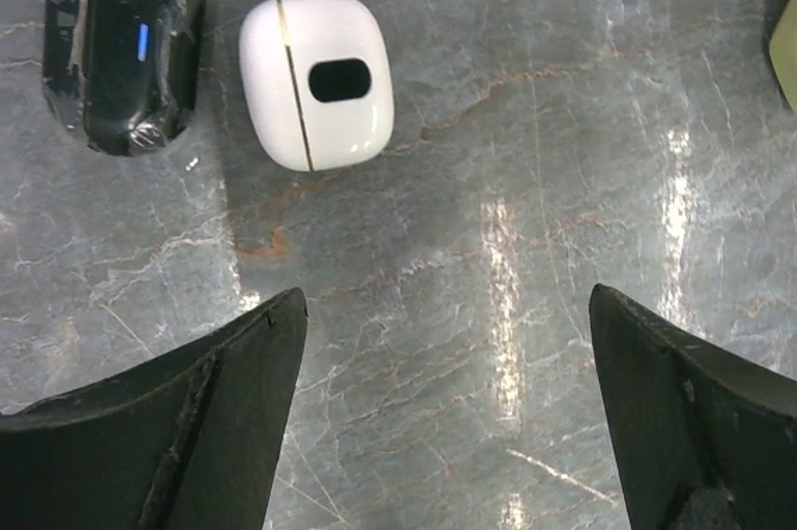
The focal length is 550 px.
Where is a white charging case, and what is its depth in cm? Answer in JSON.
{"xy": [313, 52], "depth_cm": 16.1}
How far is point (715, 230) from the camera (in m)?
0.238
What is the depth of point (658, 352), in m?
0.100
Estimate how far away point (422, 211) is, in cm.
20.5
